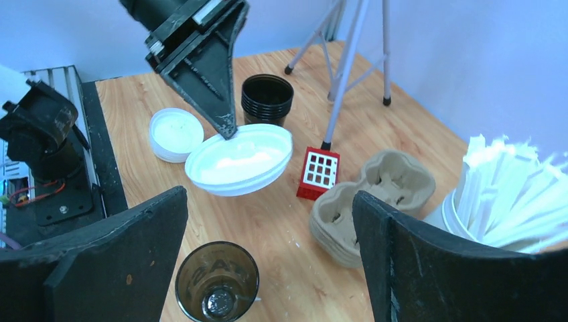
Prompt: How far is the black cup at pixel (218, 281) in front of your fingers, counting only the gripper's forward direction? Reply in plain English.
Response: The black cup at pixel (218, 281) lies ahead of the gripper tips, along the gripper axis, by 3.7 centimeters.

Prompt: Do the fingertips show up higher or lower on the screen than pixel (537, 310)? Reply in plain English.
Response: In the image, the fingertips appear higher than pixel (537, 310).

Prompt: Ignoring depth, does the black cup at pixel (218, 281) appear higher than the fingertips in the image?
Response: No.

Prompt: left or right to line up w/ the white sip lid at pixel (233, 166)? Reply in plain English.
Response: Measured against the claw, the white sip lid at pixel (233, 166) lies left.

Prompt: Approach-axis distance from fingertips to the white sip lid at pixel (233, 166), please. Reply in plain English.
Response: Counting only the direction the gripper points, the white sip lid at pixel (233, 166) is ahead of the jaw tips by 6.8 centimeters.

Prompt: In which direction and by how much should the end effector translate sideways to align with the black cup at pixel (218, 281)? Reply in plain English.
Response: The sideways correction needed to align the end effector with the black cup at pixel (218, 281) is 7.8 centimeters left.

